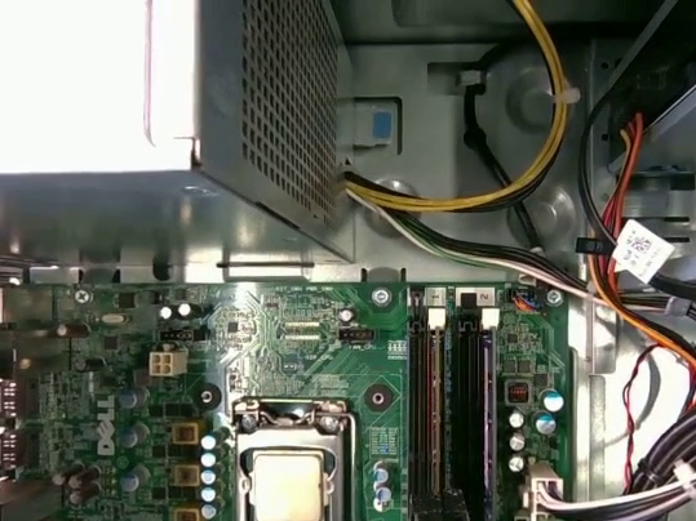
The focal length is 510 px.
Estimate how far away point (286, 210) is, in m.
0.126
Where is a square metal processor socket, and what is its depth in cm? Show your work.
Position in the image: (287, 497)
Edges: (252, 488), (324, 488)
Size in pixels = 324 − 252 = 72 px
True size ≈ 3.0 cm
Depth = focal length × true size ÷ size in pixels = 510 × 3.0 ÷ 72 = 21.2 cm
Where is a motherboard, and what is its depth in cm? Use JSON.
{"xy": [224, 432], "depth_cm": 21.9}
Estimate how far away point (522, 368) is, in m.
0.213
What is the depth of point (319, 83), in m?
0.163
